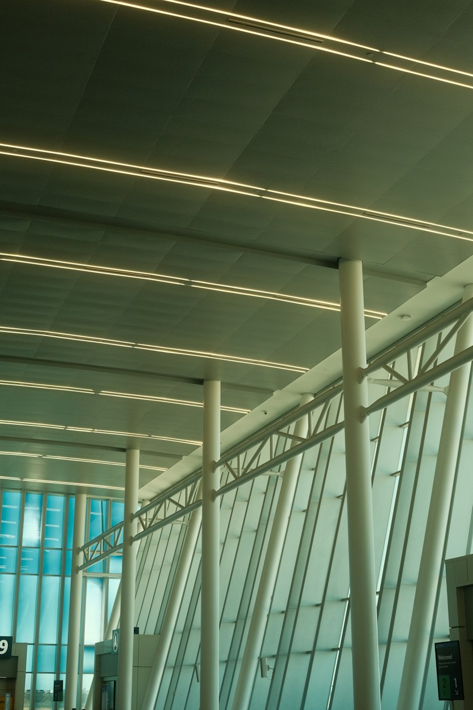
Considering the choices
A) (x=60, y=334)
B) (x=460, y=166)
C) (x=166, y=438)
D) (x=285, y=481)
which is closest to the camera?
(x=460, y=166)

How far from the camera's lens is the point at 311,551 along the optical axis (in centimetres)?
2374

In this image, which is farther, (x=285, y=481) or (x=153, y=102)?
(x=285, y=481)

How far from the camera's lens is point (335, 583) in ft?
72.3

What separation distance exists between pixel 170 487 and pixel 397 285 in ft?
80.2

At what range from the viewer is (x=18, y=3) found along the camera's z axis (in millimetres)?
10630

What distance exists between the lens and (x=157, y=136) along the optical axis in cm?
1321

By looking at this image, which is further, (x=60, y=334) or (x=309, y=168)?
(x=60, y=334)

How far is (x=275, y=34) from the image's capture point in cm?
1108

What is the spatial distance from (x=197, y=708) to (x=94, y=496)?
15.3 metres

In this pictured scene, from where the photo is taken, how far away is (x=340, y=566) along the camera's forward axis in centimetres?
2223

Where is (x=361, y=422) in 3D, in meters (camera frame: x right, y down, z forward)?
(2.39, 1.29, 16.48)

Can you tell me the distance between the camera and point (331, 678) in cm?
2106

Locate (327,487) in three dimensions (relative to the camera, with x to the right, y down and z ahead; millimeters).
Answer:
(2559, 3730, 24372)

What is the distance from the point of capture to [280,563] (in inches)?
1010

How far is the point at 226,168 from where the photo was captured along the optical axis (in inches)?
553

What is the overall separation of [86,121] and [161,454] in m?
21.9

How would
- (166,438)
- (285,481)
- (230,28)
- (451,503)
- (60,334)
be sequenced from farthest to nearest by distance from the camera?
(166,438) → (285,481) → (60,334) → (451,503) → (230,28)

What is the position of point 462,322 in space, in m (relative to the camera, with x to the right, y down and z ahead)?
(4.10, -0.58, 15.68)

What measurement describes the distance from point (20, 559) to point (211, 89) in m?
34.6

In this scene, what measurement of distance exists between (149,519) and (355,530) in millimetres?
27588

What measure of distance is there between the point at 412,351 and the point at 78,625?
80.9ft
